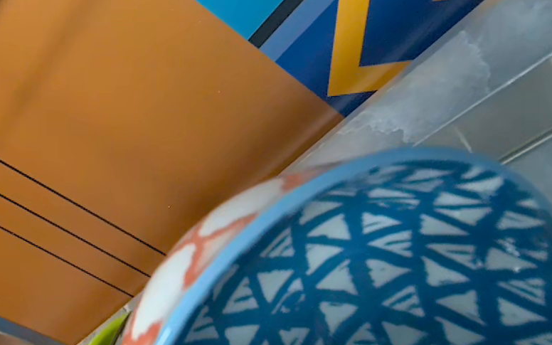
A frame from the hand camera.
depth reading for the surface at (62, 244) = 43.7 centimeters
the surface at (390, 237) distance from lens = 14.8 centimeters
depth at the surface at (40, 301) = 48.6 centimeters
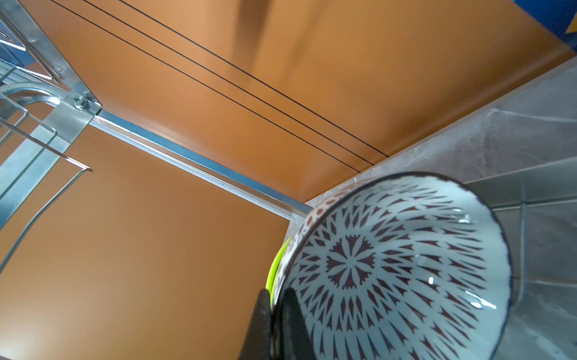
depth reading for the surface at (207, 61) = 32.5 centimeters
the surface at (461, 264) distance from lens = 12.2 centimeters
depth at the surface at (531, 289) = 14.0 centimeters
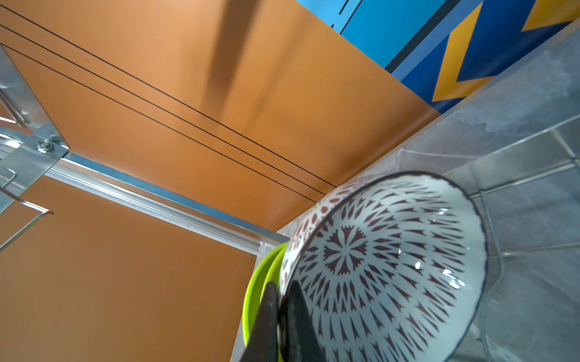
depth reading for the surface at (392, 236) = 13.3 centimeters
the surface at (75, 36) distance from lens = 28.8 centimeters
depth at the surface at (248, 58) = 26.2 centimeters
